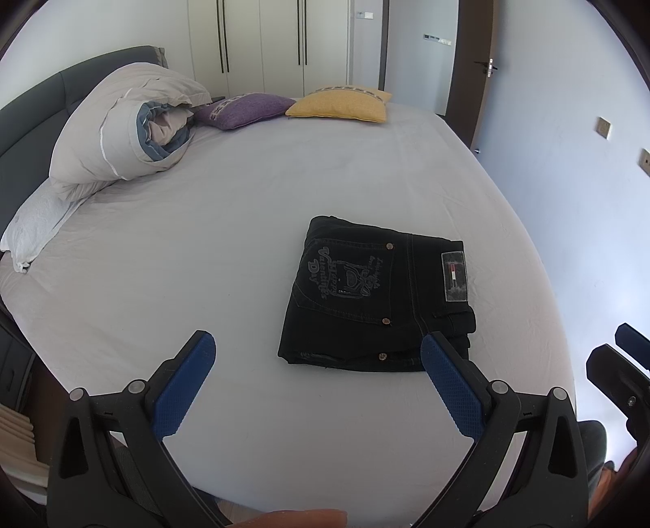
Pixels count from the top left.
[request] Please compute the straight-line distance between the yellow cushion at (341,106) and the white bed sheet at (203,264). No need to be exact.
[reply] 83 cm
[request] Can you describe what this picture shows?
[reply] A folded black denim garment lies on a white-sheeted bed between gripper jaws with blue pads, with a rolled-up quilt and two cushions further back.
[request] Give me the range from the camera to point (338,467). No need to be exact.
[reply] 21 cm
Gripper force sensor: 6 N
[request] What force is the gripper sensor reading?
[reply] The gripper force sensor reads 6 N.
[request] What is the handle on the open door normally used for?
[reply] It is used for opening and closing the door.
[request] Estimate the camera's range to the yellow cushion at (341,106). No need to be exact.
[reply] 87 cm
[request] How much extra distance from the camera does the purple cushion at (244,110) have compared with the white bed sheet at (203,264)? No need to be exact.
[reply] 46 cm
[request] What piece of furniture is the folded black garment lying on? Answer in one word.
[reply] Bed
